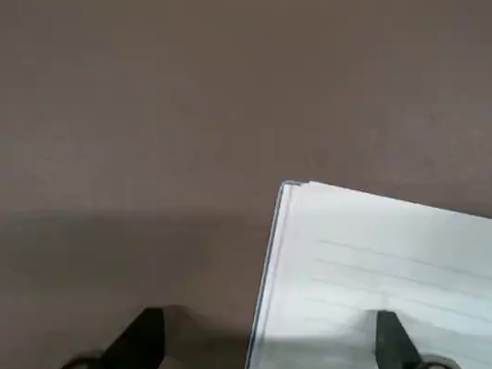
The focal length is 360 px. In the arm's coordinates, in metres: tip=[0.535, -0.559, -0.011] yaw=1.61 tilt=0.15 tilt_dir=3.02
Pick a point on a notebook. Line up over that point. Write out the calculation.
Notebook: pixel (485, 294)
Going straight down, the gripper lands at: (271, 314)
Gap right in the picture ≈ 0.085 m
Gap up in the picture ≈ 0.012 m
Picture right, in the arm's axes = (cos(yaw), sin(yaw)) = (cos(1.61), sin(1.61)) = (-0.039, 0.999)
Picture up, in the arm's axes = (-sin(yaw), cos(yaw)) = (-0.999, -0.039)
Move = gap right × picture right + gap up × picture up = 0.085 × (-0.039, 0.999) + 0.012 × (-0.999, -0.039) = (-0.015, 0.084) m
New position = tip + move = (0.535, -0.559) + (-0.015, 0.084) = (0.520, -0.475) m
Length of the move = √((-0.015)² + 0.084²) = 0.085 m
Lined up to begin with (within 0.02 m)? 0.085 ≥ 0.02, so no
